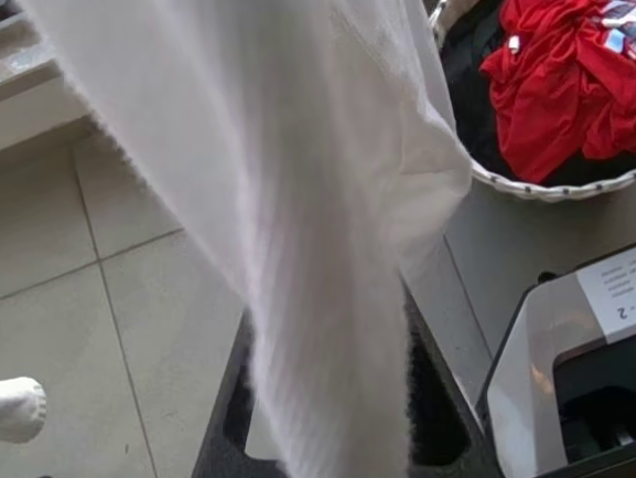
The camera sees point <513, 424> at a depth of 0.8 meters.
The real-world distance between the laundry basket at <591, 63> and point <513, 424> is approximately 0.4 meters.
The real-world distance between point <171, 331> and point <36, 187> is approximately 0.4 meters.
